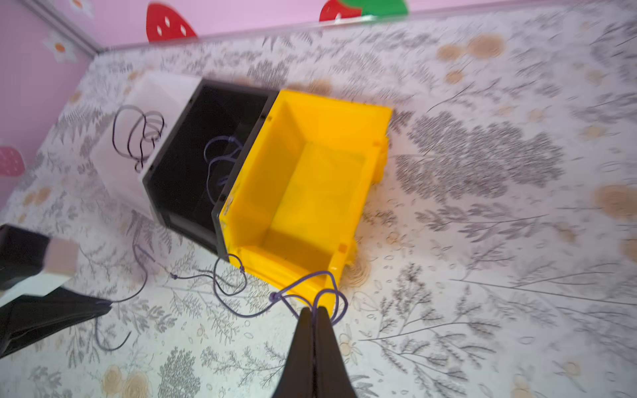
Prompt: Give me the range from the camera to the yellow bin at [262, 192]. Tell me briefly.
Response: Roughly 24.5 cm.

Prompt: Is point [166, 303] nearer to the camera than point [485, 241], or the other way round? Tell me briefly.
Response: Looks like point [485, 241].

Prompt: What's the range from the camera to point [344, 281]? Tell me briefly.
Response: Approximately 23.6 cm.

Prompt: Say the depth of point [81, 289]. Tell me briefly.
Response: 33.3 cm from the camera.

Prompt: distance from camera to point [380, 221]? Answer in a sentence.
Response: I'd say 24.6 cm.

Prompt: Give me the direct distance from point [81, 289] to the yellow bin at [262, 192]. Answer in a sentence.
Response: The distance is about 33.4 cm.

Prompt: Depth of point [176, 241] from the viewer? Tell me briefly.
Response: About 31.3 cm.

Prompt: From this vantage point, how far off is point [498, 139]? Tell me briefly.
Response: 23.9 cm or so.

